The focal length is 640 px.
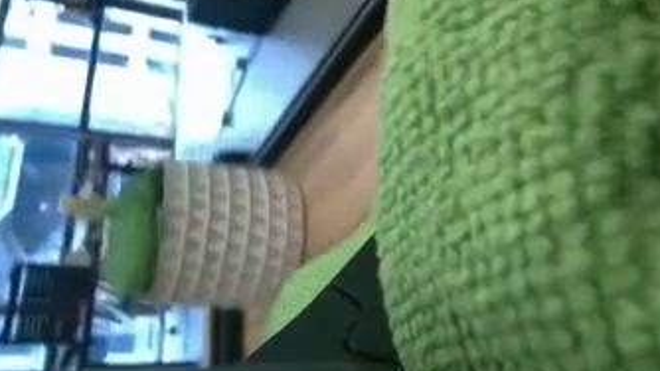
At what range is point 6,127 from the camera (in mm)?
4316

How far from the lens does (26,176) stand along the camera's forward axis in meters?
4.26

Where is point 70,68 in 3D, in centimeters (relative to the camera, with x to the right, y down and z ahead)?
(-174.6, -80.8, 451.5)

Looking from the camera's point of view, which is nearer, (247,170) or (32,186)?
(247,170)

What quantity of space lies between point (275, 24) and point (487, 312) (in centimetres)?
368.4

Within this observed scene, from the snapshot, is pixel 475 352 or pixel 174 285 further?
pixel 174 285

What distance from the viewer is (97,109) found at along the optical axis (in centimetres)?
452.4

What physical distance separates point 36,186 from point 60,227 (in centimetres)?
30.5

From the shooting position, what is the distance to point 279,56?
3546mm

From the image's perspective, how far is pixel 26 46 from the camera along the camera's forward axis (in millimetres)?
4430

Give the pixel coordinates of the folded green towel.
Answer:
(566,101)

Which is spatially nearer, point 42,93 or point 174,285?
point 174,285

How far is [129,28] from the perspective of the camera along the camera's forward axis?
465.6 centimetres

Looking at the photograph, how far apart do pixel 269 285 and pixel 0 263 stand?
3.99m

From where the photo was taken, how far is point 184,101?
4719 millimetres

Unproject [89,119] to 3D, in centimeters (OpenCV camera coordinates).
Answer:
(-159.3, -45.6, 449.0)

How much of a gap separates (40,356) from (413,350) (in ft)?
13.97

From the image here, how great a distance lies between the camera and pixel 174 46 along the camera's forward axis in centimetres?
472.6
